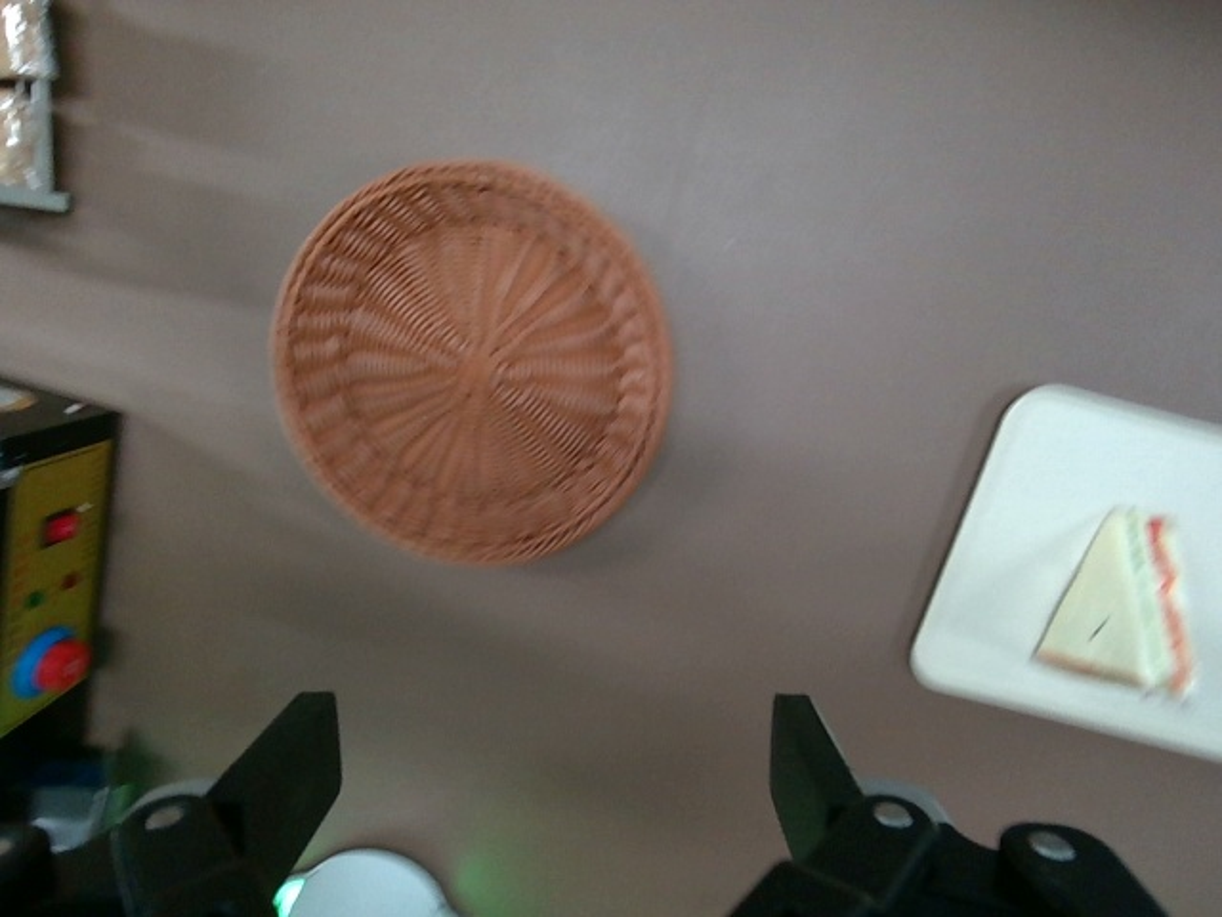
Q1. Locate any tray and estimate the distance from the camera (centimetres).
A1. (x=1011, y=572), 60.9 cm

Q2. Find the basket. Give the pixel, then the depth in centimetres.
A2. (x=472, y=363), 57.2 cm

